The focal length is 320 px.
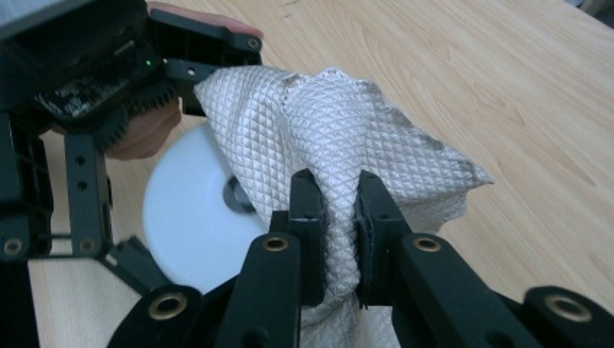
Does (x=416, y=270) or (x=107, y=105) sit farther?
(x=107, y=105)

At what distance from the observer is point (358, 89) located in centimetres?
10.8

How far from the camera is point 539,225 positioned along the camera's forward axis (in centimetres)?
23.8

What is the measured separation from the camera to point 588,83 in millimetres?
308

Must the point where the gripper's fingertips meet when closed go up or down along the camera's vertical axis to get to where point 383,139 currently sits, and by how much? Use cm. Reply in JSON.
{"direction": "up", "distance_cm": 1.8}

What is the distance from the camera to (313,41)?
34.1 cm

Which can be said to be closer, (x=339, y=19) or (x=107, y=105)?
(x=107, y=105)

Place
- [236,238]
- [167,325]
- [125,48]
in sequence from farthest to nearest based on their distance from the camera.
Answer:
1. [125,48]
2. [236,238]
3. [167,325]

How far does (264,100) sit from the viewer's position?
0.340 ft

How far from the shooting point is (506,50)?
333 millimetres

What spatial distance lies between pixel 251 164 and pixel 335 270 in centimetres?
4.2

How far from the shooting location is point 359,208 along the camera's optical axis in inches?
3.32

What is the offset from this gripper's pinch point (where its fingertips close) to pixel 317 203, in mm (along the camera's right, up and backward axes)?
(-6, -1, 31)

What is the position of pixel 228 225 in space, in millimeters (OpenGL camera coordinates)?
(-25, -17, -101)

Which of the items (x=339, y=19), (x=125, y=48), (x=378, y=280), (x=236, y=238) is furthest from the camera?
(x=339, y=19)

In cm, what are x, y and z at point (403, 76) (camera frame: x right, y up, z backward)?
(9.7, 9.8, -31.5)

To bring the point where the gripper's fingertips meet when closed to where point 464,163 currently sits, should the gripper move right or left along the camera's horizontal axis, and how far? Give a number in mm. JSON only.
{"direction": "right", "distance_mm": 46}

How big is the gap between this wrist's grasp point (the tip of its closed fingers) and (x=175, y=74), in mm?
90

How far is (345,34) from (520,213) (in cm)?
24.5

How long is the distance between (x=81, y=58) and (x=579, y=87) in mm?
400

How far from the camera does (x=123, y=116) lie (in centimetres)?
13.6

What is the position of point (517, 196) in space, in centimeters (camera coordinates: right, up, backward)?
(16.9, -1.8, -25.0)

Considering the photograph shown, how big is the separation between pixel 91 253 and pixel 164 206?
3.1 centimetres

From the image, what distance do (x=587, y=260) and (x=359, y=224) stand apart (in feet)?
0.796

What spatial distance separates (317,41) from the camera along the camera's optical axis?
1.119 ft

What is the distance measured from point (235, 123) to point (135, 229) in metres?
0.182

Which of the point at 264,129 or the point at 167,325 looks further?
the point at 264,129
